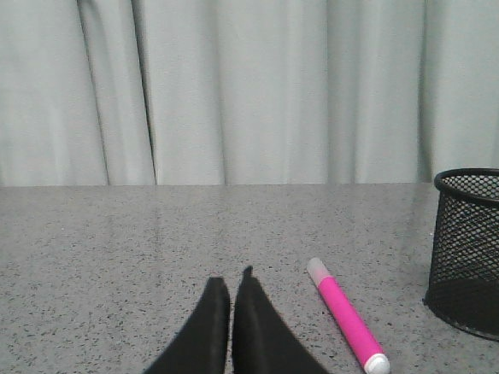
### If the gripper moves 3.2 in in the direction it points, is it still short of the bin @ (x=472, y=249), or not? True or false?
True

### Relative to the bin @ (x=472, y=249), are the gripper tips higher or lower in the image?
In the image, the gripper tips appear lower than the bin @ (x=472, y=249).

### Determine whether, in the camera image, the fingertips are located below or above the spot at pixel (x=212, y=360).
The fingertips appear above the spot at pixel (x=212, y=360) in the camera image.

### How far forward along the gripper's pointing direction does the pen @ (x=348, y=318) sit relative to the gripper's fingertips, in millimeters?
The pen @ (x=348, y=318) is 137 mm ahead.

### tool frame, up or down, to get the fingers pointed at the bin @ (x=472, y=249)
In the gripper frame, the vertical direction toward the bin @ (x=472, y=249) is down.

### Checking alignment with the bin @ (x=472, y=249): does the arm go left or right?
From what I can see, right.

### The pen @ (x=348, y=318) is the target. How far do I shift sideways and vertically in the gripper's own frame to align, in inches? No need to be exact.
The gripper should go 3 in to the right and 4 in down.

